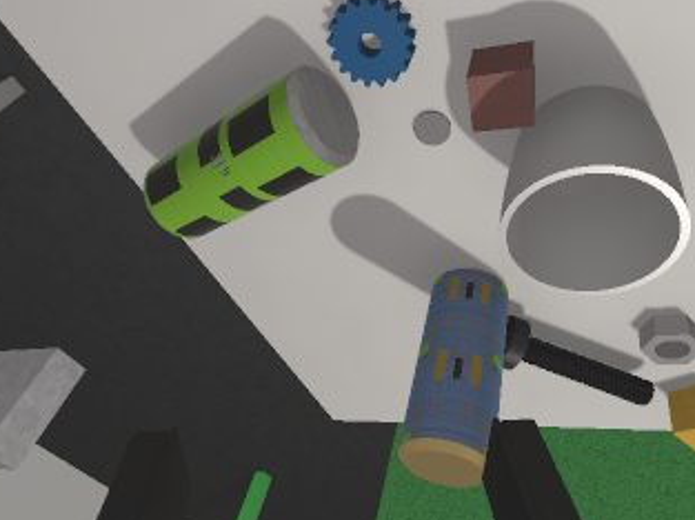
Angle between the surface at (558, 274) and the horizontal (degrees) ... 89
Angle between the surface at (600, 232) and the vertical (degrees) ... 4
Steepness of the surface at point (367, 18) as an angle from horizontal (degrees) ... 0
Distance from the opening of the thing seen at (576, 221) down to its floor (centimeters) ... 7
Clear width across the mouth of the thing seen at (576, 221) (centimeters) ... 7
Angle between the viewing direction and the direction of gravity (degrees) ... 49
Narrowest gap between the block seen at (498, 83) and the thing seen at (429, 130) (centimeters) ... 2
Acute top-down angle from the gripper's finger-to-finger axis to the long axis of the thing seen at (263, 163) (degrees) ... 38
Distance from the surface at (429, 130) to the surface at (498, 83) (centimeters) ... 6
